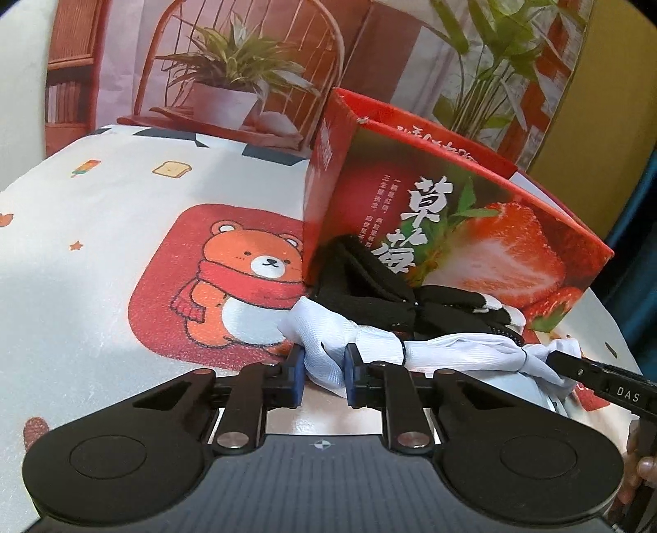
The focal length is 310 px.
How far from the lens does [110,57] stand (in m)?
0.40

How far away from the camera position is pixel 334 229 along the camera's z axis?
196mm

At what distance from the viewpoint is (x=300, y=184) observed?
366mm

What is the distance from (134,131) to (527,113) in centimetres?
79.4

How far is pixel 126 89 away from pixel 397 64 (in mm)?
563

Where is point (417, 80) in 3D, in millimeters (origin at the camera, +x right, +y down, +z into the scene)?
(185, -382, 497)

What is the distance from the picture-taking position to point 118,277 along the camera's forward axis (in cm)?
17.6

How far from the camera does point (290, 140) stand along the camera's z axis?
581 millimetres

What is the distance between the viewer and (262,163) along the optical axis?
0.39 meters

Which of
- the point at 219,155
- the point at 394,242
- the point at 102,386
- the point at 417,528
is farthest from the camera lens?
the point at 219,155

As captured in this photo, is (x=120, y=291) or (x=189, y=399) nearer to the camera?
(x=189, y=399)

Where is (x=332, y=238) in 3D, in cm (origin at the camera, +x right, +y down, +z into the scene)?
(0.5, -2.3, 20.0)

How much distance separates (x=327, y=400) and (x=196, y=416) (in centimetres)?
10.2

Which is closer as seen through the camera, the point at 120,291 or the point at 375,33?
the point at 120,291

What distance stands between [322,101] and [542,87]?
513mm

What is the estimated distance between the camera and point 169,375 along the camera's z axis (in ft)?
0.46

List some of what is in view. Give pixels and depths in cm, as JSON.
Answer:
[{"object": "cartoon-print cloth", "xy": [103, 229], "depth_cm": 20.3}]

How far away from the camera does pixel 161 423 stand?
2.29 inches
